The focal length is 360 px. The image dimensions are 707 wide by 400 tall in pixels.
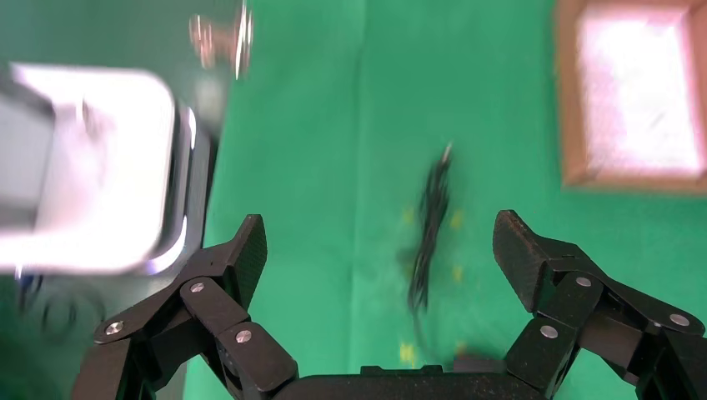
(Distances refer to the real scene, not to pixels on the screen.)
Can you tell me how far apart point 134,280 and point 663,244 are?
0.614 metres

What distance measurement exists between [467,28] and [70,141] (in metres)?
0.482

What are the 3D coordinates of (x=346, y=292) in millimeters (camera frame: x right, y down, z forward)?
(-10, 95, 387)

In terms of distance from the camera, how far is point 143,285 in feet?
1.380

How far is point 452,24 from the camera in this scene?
1.468ft

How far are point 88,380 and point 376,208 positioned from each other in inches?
13.40

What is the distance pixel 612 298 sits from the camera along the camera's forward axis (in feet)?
0.323

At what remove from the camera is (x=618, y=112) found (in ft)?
1.422

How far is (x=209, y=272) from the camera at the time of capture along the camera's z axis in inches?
4.20

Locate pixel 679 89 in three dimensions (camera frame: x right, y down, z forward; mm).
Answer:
(399, -141, 444)

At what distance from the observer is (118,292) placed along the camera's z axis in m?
0.418

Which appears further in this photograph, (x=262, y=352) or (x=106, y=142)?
(x=106, y=142)

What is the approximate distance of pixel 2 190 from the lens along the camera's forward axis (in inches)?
14.43

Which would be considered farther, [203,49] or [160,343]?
[203,49]

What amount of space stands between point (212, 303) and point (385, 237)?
12.34 inches

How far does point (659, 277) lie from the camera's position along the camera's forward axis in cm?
40.8

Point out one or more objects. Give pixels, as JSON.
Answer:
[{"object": "cord", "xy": [428, 234]}]
